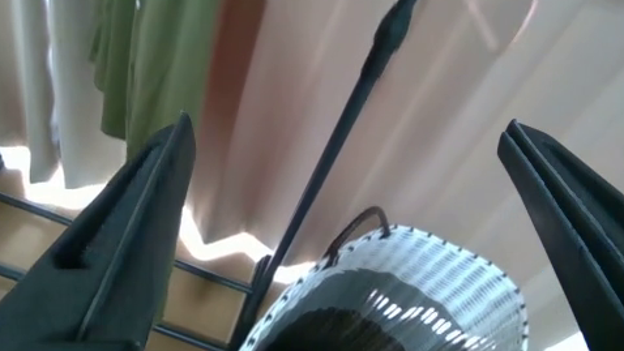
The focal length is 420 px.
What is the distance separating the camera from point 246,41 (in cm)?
71.9

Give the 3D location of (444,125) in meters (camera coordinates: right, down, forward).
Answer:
(0.244, -0.091, 0.774)

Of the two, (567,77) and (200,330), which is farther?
(200,330)

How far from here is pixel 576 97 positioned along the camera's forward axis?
2.262 feet

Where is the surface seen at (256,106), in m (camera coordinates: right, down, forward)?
(-0.103, -0.130, 0.802)

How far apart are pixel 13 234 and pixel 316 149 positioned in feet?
2.414

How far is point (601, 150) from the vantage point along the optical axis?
747 mm

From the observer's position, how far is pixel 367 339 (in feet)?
3.269

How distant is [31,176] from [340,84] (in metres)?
0.832

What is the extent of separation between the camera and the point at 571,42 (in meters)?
0.632

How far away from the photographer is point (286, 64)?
0.744 metres

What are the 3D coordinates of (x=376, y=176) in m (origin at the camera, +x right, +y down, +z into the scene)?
(0.136, 0.003, 0.890)

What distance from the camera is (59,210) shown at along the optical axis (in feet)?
3.512

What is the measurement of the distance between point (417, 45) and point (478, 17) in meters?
0.100

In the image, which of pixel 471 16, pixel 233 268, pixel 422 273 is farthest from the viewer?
pixel 233 268

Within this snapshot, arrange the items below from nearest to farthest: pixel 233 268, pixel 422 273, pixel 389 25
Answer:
pixel 389 25, pixel 422 273, pixel 233 268

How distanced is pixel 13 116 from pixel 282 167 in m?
0.669

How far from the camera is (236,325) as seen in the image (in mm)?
1000

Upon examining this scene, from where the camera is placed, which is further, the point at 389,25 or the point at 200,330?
the point at 200,330

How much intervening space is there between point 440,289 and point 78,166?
890 millimetres

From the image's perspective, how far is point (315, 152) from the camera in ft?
2.896

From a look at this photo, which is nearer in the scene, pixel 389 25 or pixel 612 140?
pixel 389 25

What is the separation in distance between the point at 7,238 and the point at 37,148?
21.5 centimetres
